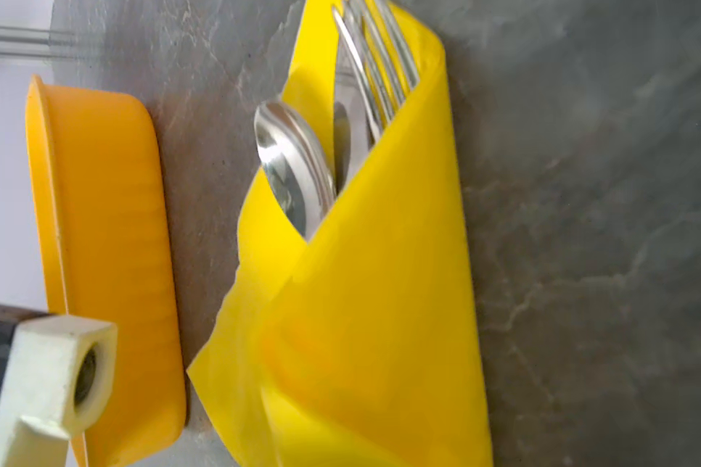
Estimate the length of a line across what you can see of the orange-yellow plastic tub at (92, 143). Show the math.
Real size ≈ 21.4 cm
Edge pixels: (86, 90), (129, 463)
Apparent size = √((129 - 86)² + (463 - 90)²) = 375 px
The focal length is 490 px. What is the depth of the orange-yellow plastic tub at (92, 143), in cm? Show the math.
Depth = focal length × real size / apparent size = 490 × 21.4 / 375 = 28.0 cm
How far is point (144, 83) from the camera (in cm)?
32.7
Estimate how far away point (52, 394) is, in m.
0.14
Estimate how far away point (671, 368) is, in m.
0.08
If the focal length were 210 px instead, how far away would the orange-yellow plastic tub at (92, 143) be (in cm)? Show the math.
Depth = focal length × real size / apparent size = 210 × 21.4 / 375 = 12.0 cm
